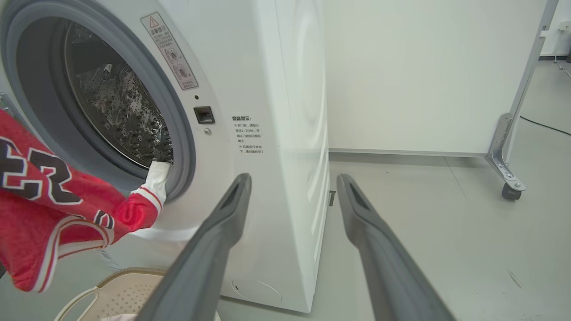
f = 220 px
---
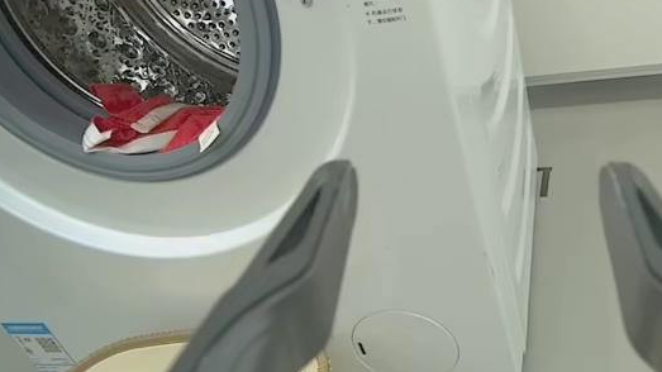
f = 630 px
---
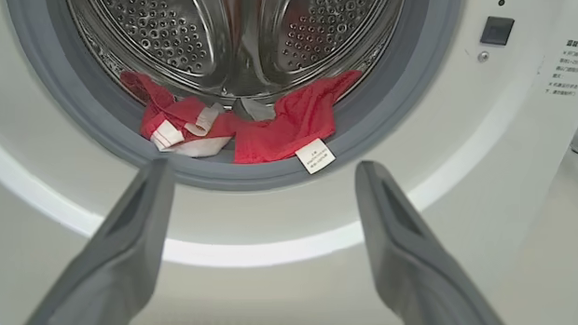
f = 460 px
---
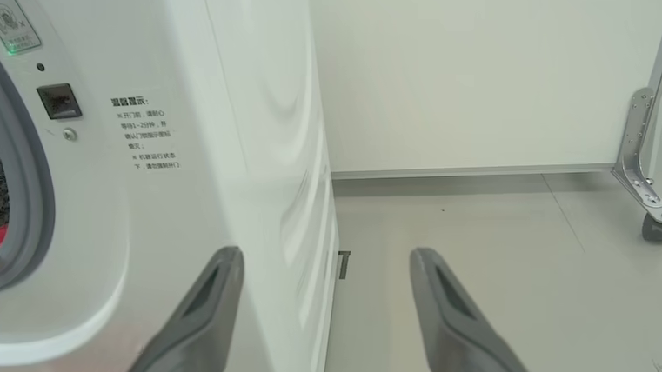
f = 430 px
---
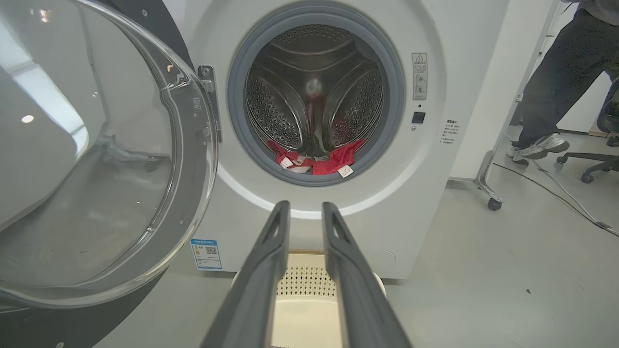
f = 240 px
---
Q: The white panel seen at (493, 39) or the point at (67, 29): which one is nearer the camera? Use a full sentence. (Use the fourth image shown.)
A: Of the two, the white panel seen at (493, 39) and the point at (67, 29), the one nearest the camera is the point at (67, 29).
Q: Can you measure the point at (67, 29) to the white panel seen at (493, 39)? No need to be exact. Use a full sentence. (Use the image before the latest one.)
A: The segment joining the point at (67, 29) and the white panel seen at (493, 39) has a length of 31 inches.
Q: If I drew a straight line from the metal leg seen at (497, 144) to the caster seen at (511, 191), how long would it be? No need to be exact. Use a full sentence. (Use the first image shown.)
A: The metal leg seen at (497, 144) and the caster seen at (511, 191) sit about 8 inches from each other.
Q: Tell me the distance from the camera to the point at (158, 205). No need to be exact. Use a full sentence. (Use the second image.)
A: The depth of the point at (158, 205) is 26 inches.
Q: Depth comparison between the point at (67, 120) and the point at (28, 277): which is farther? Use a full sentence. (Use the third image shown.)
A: Of the point at (67, 120) and the point at (28, 277), the one sitting further away is the point at (28, 277).
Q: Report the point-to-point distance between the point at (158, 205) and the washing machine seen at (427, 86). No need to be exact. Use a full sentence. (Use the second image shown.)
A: A string stretched from the point at (158, 205) to the washing machine seen at (427, 86) would measure 13 inches.
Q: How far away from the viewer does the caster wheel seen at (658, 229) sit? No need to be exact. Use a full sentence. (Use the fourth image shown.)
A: The camera is separated from the caster wheel seen at (658, 229) by 32 inches.
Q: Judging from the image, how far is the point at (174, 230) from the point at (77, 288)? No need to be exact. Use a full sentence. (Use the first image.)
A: The straight-line distance between the point at (174, 230) and the point at (77, 288) is 21 inches.
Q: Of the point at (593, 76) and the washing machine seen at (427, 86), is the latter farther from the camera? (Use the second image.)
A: no
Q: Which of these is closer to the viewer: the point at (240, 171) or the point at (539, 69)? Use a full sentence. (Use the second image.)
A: Between the point at (539, 69) and the point at (240, 171), the nearer to the camera turns out to be the point at (240, 171).
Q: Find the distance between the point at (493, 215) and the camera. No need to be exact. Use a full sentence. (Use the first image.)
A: The distance from the camera to the point at (493, 215) is 26 inches.
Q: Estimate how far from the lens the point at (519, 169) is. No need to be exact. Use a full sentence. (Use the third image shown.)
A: The point at (519, 169) appears at a camera distance of 17 inches.
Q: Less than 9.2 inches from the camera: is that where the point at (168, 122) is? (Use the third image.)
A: no
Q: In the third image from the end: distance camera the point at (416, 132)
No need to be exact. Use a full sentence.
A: The distance between the lens and the point at (416, 132) is 16 inches.
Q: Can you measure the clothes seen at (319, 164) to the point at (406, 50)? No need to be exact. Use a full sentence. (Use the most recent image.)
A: A straight line from the clothes seen at (319, 164) to the point at (406, 50) would be 11 inches long.
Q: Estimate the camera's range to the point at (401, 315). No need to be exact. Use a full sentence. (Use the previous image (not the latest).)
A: Measured from the camera, the point at (401, 315) is 29 inches away.
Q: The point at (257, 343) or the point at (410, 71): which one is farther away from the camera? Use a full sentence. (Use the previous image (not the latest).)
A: Between the point at (257, 343) and the point at (410, 71), the one lying at greater depth is the point at (410, 71).
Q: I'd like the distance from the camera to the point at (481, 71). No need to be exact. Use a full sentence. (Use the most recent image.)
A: The picture puts the point at (481, 71) at a depth of 16 inches.
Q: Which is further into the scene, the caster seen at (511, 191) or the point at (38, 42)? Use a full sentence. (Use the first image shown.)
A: Between the caster seen at (511, 191) and the point at (38, 42), the more distant from the lens is the caster seen at (511, 191).
